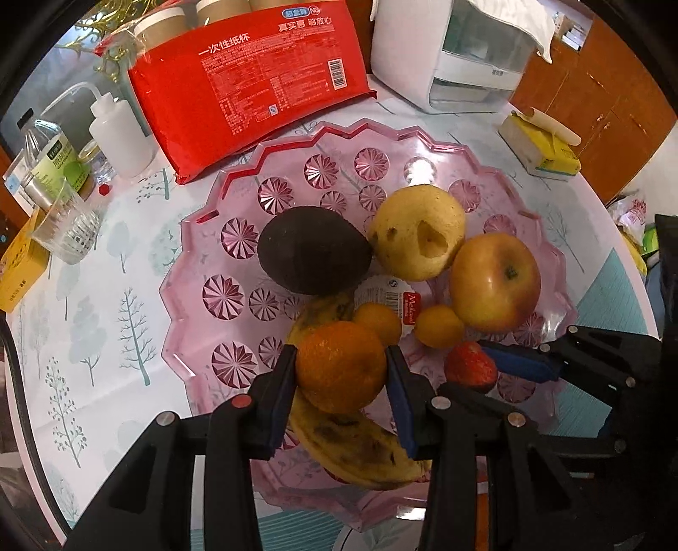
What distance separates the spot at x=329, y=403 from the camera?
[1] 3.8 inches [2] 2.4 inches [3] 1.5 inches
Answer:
[1] 3.8 inches
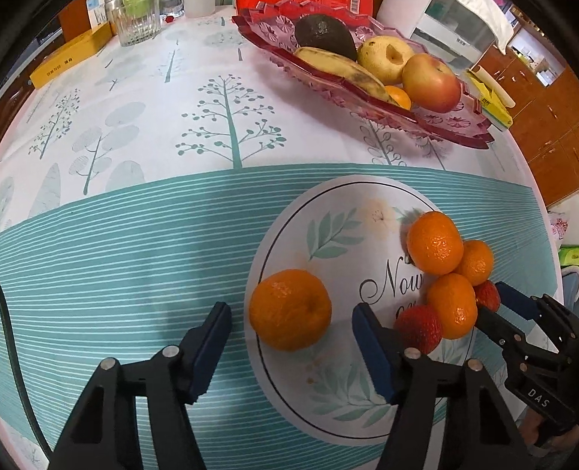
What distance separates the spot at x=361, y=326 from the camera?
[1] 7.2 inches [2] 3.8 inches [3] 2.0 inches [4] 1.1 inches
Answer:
[2] 3.8 inches
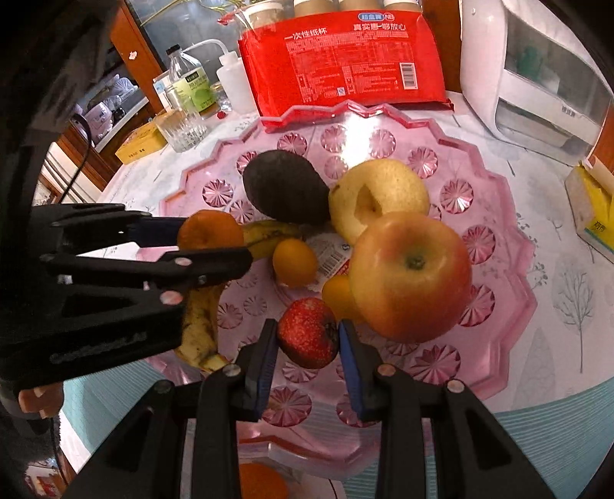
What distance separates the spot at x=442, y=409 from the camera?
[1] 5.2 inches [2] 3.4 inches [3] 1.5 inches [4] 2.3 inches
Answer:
[4] 2.3 inches
